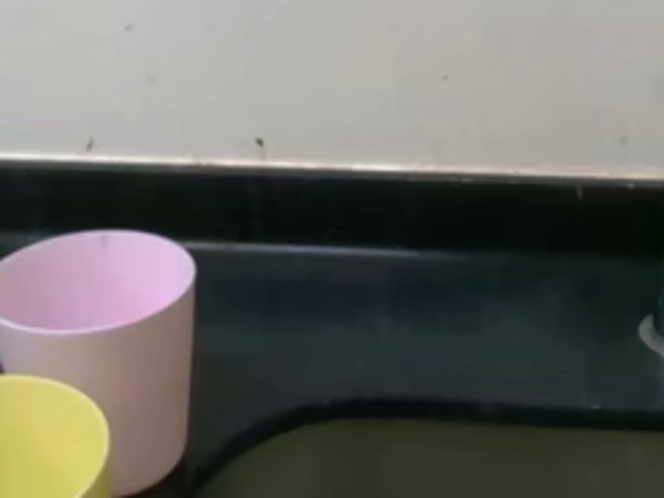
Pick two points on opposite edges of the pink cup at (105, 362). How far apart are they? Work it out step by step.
True size ≈ 6.4 cm
Edge pixels: (1, 362), (191, 362)
Size in the image = 191 − 1 = 190 px
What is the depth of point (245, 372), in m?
0.402
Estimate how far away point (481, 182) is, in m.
0.489
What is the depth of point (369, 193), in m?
0.496
